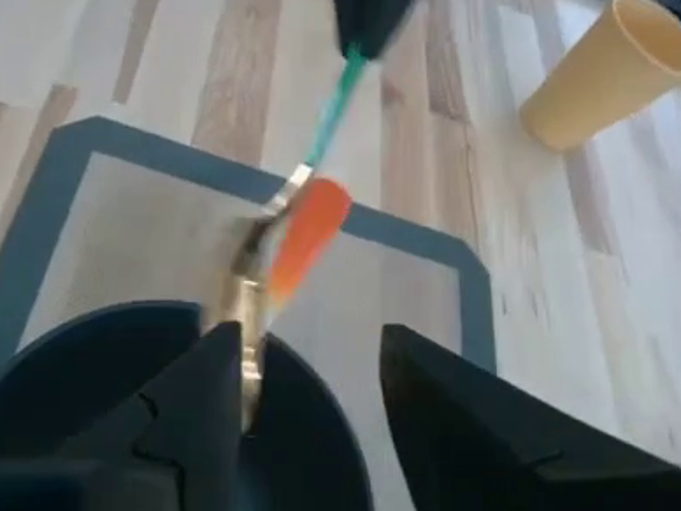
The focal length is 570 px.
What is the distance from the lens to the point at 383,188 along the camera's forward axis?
399 millimetres

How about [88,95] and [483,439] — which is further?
[88,95]

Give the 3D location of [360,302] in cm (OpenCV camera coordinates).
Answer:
(1.1, 2.8, 34.7)

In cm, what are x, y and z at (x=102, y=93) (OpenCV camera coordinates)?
(-14.6, -9.9, 33.0)

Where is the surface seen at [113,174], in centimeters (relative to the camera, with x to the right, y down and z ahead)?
(-12.9, -4.6, 30.8)

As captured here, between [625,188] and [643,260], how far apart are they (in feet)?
0.240

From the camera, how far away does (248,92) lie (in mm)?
384

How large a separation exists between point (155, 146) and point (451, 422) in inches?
11.61

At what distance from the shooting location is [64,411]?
214mm

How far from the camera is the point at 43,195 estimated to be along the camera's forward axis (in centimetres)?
28.3

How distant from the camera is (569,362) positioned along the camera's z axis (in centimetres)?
40.3

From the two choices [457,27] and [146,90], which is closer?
[146,90]

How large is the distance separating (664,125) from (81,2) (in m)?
0.557

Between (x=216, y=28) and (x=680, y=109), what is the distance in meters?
0.505

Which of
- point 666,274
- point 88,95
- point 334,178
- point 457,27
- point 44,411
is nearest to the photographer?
point 44,411

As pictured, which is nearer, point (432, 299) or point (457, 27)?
point (432, 299)

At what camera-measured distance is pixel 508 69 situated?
1.765ft

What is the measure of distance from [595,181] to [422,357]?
477 mm

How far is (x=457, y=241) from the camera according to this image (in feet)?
1.335

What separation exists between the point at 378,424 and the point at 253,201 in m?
0.147

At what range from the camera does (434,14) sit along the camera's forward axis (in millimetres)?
528

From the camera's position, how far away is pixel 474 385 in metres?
0.081

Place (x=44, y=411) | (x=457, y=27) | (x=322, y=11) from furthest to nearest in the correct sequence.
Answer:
(x=457, y=27) > (x=322, y=11) > (x=44, y=411)
